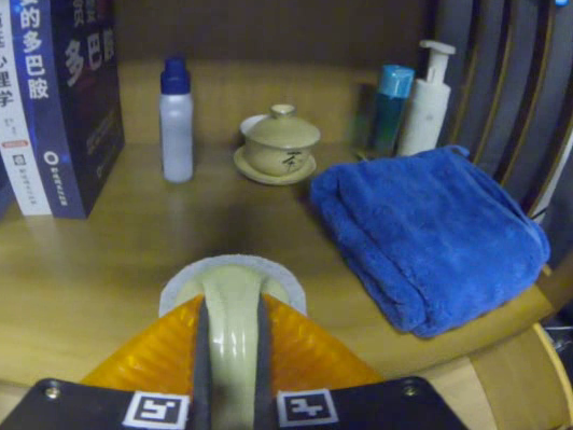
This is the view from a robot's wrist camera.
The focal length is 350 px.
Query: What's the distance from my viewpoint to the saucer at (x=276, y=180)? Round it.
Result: 35 cm
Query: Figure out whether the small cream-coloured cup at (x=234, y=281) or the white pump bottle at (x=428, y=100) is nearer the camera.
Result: The small cream-coloured cup
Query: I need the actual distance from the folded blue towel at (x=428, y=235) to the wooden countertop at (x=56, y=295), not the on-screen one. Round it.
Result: 27 cm
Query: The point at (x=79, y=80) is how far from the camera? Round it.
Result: 23 cm
